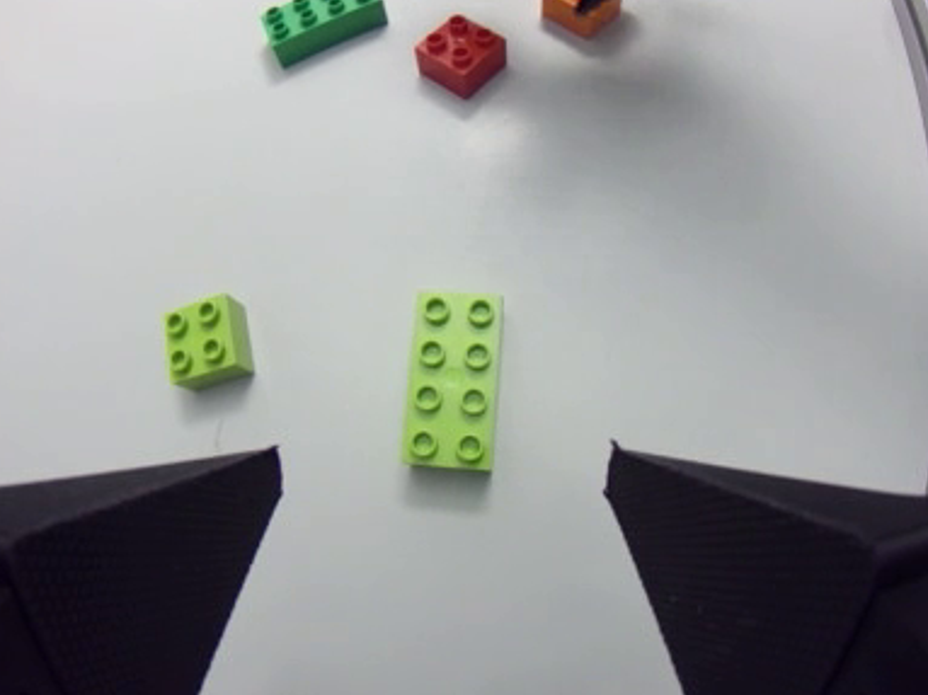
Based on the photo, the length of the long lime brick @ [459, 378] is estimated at 6.2 cm.
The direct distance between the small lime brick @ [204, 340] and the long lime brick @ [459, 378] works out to 10.1 cm.
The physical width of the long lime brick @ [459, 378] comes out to 3.1 cm.
